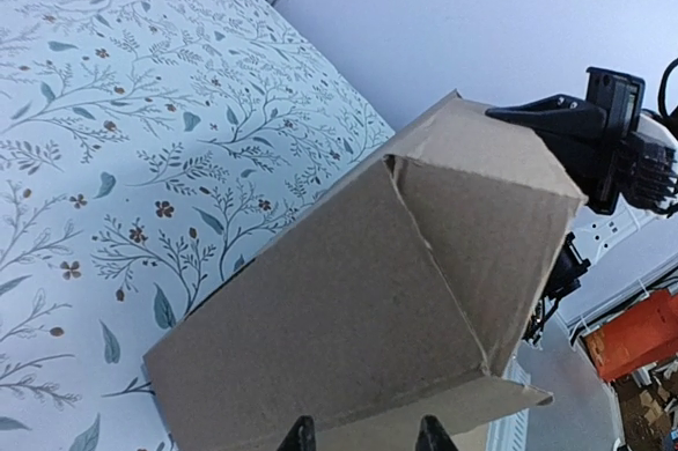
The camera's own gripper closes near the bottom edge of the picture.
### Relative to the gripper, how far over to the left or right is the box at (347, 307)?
Left by 0.6 centimetres.

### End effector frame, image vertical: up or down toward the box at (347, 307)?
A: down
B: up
B: up

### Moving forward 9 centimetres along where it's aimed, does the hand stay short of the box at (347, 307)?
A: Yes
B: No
B: No

